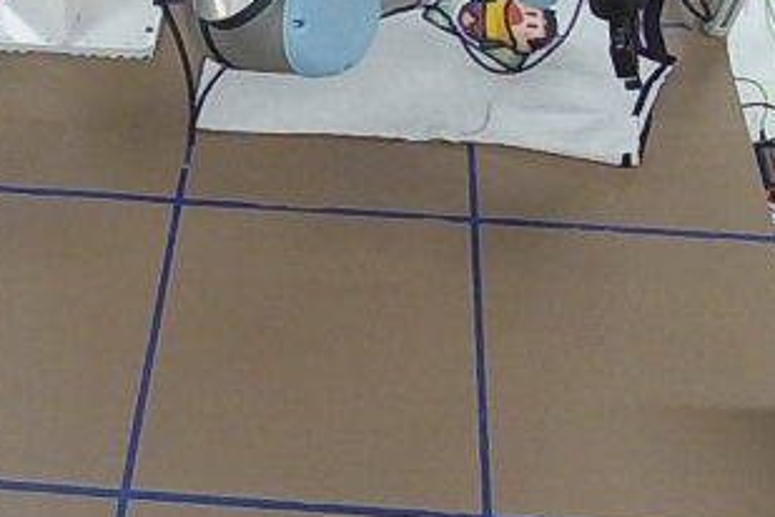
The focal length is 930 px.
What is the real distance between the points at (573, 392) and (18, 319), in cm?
67.9
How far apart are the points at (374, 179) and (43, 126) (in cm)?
48.4
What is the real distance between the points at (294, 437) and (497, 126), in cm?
54.0
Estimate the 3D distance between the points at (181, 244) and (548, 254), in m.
0.479
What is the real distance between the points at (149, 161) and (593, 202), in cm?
61.3
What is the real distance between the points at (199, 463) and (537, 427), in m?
0.391
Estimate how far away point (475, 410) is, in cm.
108.1
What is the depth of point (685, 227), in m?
1.232
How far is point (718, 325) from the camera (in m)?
1.148
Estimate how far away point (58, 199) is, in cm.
125.8
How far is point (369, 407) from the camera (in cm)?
108.3
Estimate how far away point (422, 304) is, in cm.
116.0
